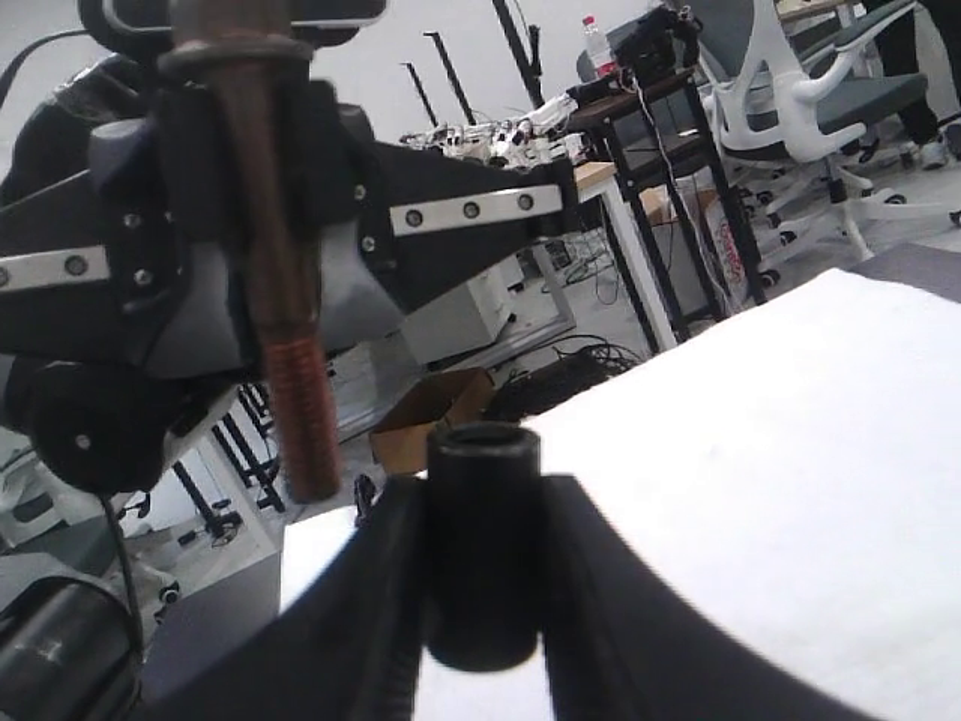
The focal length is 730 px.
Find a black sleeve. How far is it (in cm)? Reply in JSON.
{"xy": [482, 556], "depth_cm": 10.4}
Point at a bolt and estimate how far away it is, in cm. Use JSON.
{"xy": [277, 299], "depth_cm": 10.4}
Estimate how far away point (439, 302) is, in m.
2.998
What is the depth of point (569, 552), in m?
0.092
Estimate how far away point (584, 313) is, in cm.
293.3
